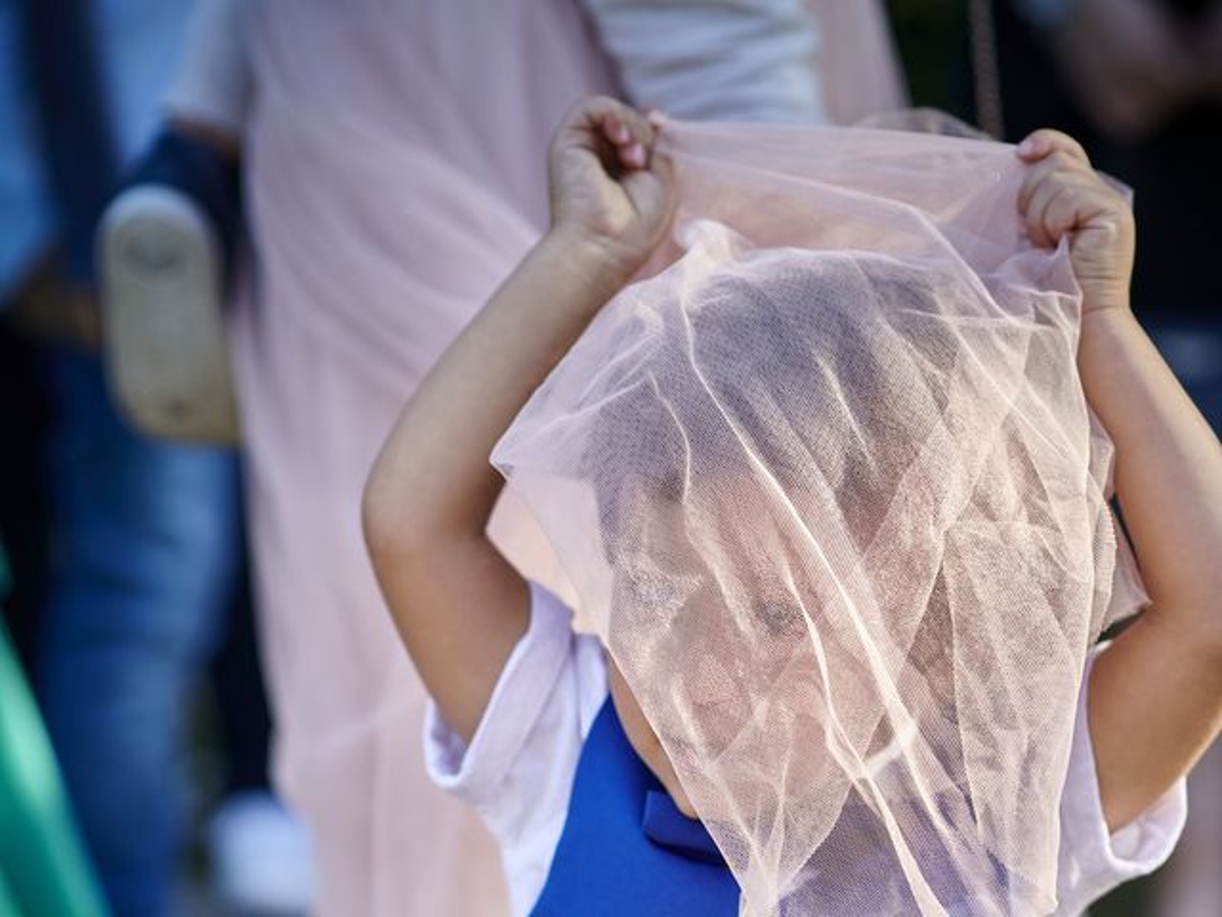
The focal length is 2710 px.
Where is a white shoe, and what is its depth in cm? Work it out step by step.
Pixel: (167, 318)
Endpoints: (144, 186), (188, 440)
Apparent size = √((188 − 144)² + (440 − 186)²) = 258 px
Actual size ≈ 14.0 cm
Depth = focal length × actual size / apparent size = 2710 × 14.0 / 258 = 147.1 cm
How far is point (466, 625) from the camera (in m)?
1.212
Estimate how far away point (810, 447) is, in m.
1.089
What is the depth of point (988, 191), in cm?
119.5
